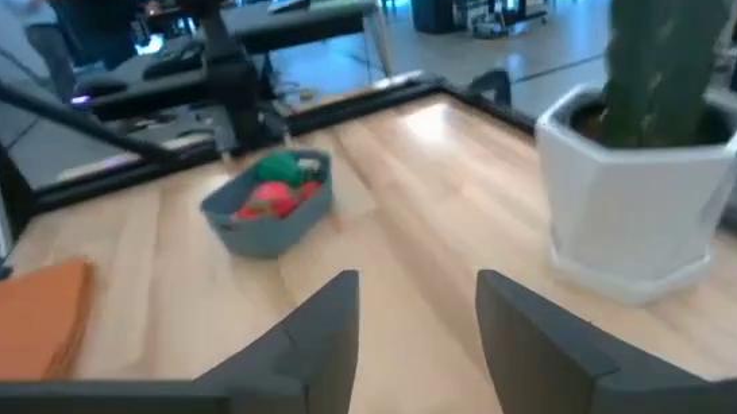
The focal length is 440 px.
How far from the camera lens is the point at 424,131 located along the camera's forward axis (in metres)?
0.705

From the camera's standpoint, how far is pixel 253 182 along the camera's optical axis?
1.816 feet

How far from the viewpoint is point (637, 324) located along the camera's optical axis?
1.077 ft

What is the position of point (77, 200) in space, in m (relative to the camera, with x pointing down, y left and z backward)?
(-0.011, 0.464, -0.711)

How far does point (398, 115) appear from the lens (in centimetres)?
78.3

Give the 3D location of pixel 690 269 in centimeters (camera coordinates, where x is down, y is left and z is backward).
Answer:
(4.8, -25.0, -32.9)

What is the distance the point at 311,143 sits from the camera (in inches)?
29.33

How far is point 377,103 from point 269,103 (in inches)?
7.93

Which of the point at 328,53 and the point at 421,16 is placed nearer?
the point at 328,53

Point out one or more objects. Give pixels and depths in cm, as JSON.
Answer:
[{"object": "tupperware", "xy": [267, 207], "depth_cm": 49.5}]

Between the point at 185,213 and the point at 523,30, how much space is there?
178.02 inches

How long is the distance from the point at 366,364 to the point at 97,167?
67.4 centimetres

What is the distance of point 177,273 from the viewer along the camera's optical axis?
496 mm

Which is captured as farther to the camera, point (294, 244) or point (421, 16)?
point (421, 16)

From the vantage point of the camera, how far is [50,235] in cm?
63.3

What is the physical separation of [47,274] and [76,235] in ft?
0.403

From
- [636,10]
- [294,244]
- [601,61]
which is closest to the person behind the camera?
[636,10]

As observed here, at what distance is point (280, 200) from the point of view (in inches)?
19.93
